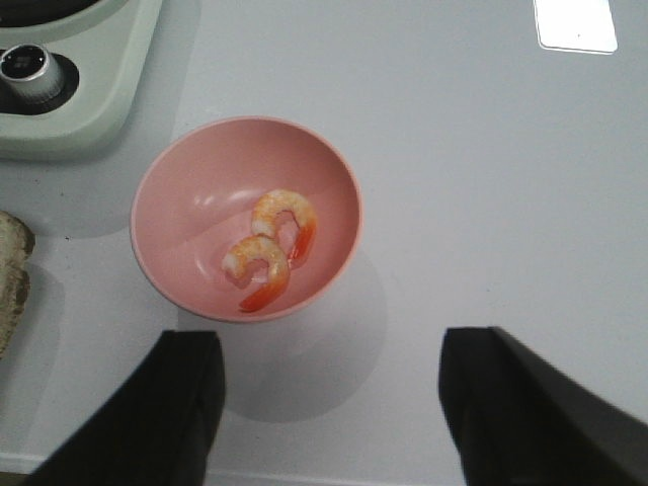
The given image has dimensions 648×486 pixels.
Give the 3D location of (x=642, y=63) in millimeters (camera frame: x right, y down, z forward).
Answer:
(272, -142, 425)

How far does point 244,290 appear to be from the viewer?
0.32 m

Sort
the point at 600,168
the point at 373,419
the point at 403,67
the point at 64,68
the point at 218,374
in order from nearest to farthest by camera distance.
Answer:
the point at 218,374
the point at 373,419
the point at 64,68
the point at 600,168
the point at 403,67

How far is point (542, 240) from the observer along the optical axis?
0.35 m

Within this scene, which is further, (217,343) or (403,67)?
(403,67)

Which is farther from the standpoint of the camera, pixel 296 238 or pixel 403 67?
pixel 403 67

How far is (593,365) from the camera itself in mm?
317

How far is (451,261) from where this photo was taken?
344 mm

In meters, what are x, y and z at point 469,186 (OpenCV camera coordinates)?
(0.110, -0.033, 0.370)

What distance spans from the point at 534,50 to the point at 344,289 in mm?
271

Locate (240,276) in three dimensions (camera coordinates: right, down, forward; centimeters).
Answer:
(-5.2, 3.0, 32.3)

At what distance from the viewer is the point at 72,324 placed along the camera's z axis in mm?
322

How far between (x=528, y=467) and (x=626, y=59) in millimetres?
456

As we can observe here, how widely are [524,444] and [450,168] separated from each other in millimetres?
314

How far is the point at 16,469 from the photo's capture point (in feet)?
0.95

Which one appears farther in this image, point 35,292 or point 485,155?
point 485,155

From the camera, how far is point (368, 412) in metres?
0.30

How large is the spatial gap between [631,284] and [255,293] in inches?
9.94

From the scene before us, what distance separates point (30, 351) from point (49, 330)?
0.02 meters

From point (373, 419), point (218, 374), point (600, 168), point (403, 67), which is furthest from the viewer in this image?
point (403, 67)

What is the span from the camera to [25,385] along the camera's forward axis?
0.31 meters

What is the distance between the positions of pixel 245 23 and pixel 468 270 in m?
0.28

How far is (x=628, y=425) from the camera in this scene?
0.08m
